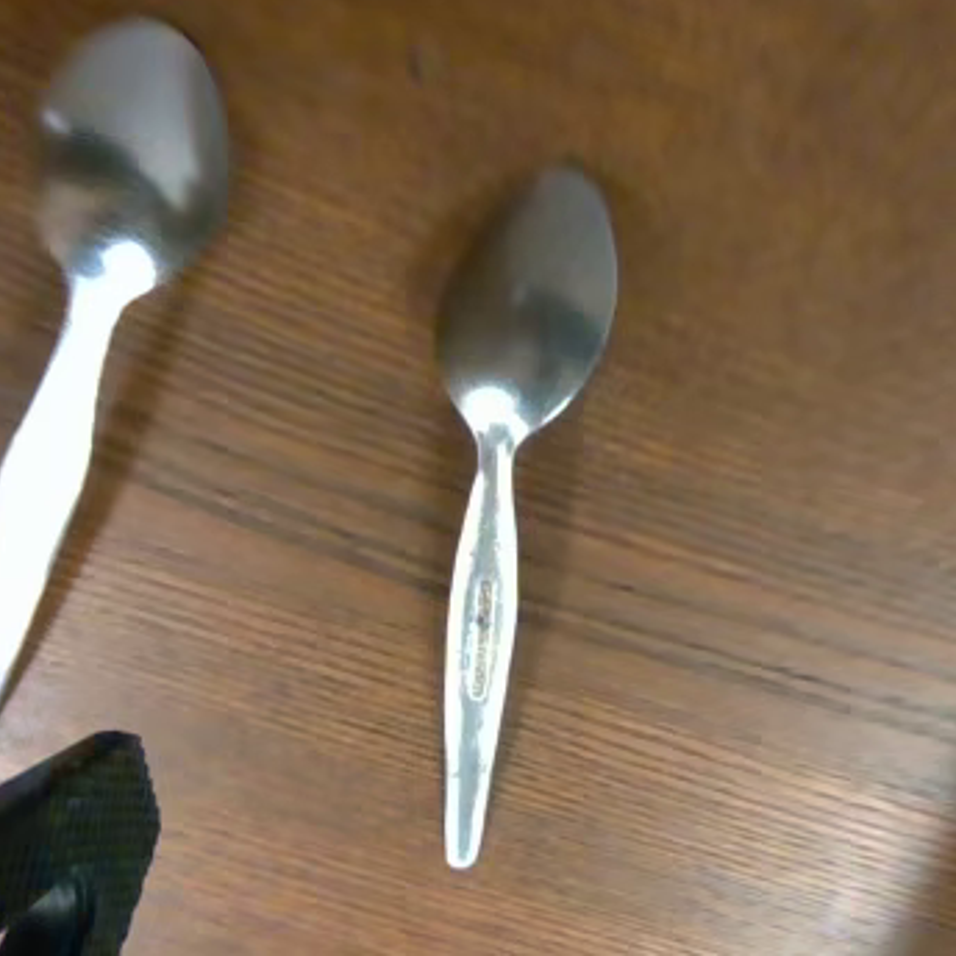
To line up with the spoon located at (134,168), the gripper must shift left.
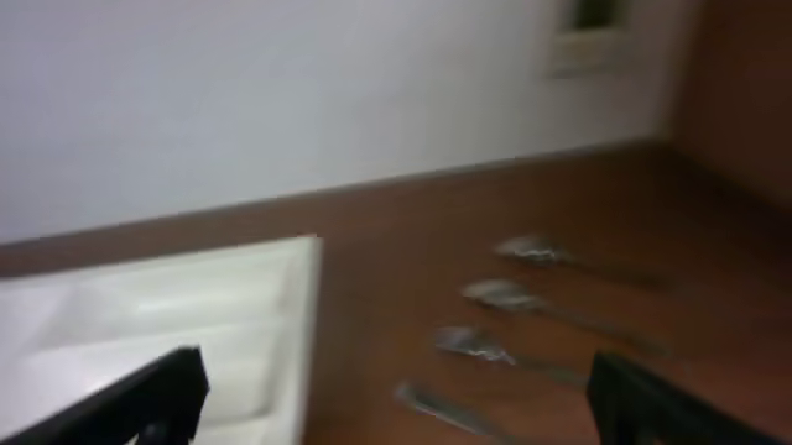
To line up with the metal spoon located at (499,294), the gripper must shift right.
